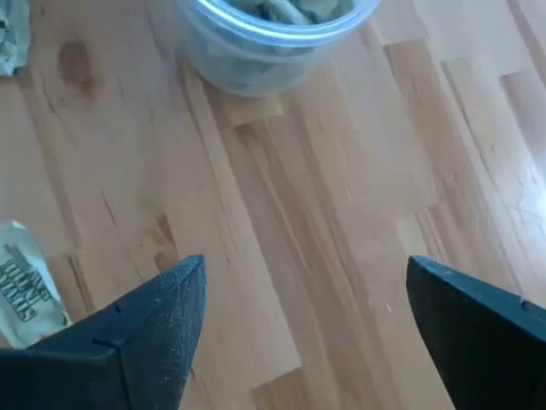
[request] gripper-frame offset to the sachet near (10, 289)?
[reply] Left 0.139m, down 0.043m, forward 0.055m.
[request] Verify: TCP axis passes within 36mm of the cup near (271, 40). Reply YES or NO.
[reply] NO.
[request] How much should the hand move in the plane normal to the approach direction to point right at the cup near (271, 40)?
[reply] Left 0.013m, up 0.066m.
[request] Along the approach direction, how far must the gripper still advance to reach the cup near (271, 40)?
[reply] Approximately 0.066m.
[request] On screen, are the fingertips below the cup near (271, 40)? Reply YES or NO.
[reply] YES.
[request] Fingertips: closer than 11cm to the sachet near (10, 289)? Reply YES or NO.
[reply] NO.
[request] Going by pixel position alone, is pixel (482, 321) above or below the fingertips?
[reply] Below.
